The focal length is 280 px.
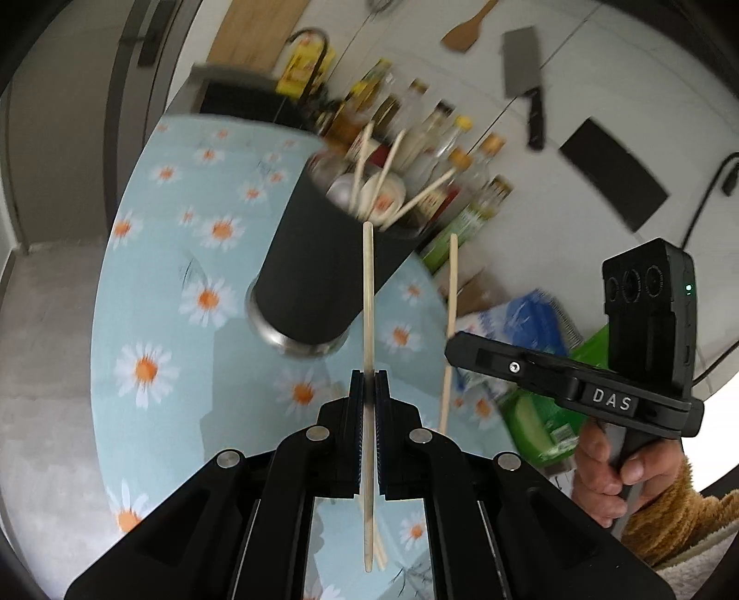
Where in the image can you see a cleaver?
[522,79]

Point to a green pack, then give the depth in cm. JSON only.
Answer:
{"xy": [541, 425], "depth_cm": 33.2}

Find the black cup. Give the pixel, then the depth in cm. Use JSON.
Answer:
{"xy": [310, 277], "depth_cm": 20.7}

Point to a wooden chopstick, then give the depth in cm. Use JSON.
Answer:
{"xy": [368, 286], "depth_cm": 13.4}

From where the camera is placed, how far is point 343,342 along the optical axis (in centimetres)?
31.5

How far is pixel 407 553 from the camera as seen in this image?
198mm

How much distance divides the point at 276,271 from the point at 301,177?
0.265ft

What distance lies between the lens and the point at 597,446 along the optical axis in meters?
0.125

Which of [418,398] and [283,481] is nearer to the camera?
[283,481]

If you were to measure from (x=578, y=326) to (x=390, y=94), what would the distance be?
0.547m

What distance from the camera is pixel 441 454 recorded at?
0.232 feet

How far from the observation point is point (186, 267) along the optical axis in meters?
0.258

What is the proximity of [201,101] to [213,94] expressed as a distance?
0.257m

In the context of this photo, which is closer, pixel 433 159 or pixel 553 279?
pixel 553 279

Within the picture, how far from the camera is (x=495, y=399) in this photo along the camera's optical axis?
15.27 inches

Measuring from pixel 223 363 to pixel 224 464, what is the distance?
0.191 metres

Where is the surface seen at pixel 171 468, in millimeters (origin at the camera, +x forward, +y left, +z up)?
(153, 154, -123)

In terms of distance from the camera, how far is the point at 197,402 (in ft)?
0.647

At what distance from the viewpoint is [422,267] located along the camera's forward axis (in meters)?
0.484

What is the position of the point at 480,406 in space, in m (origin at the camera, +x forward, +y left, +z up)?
(0.366, -0.153, -0.137)

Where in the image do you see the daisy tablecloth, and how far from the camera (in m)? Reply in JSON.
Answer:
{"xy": [153, 296], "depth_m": 0.221}

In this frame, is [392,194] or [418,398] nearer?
[392,194]
